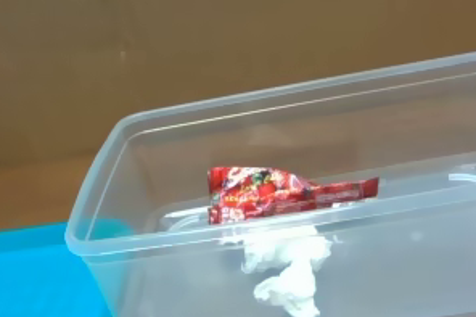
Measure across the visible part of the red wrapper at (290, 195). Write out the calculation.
Real size ≈ 12.9 cm
Endpoints: (211, 195), (375, 195)
Apparent size = 375 − 211 = 164 px
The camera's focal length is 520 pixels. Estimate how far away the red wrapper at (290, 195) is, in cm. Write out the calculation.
Depth = focal length × real size ÷ apparent size = 520 × 12.9 ÷ 164 = 40.9 cm
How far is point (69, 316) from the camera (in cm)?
38.5
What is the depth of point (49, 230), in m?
0.475
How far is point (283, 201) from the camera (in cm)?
40.5
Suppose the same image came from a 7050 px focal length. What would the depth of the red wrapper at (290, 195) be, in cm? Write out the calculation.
Depth = focal length × real size ÷ apparent size = 7050 × 12.9 ÷ 164 = 554.5 cm
